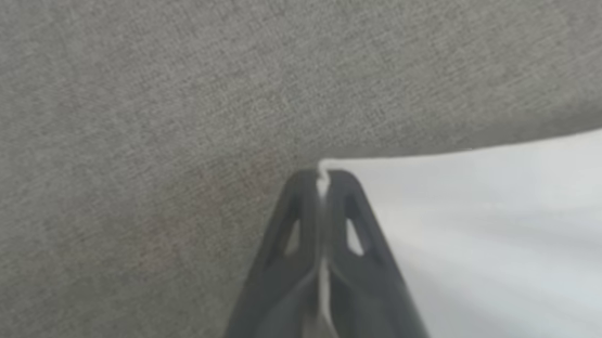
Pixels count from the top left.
Let me know the depth of the white sleeve located at (573, 252).
0.132 meters
Estimate, in the real 3D scene, the distance from pixel (60, 135) to the white sleeve located at (573, 252).
0.129 meters
Depth of pixel (386, 82) from the viewer?
0.137 meters
I want to know how far pixel (394, 190) is from the camera.
0.133 meters
What's the depth to pixel (485, 297)?
0.130 meters
distance from pixel (386, 82) to pixel (394, 190)?
0.028 meters
Let me know the depth of pixel (24, 298).
0.125 meters
Taking 0.055 meters as the threshold, is pixel (186, 212) beyond it from the camera? Reply YES or NO.
YES
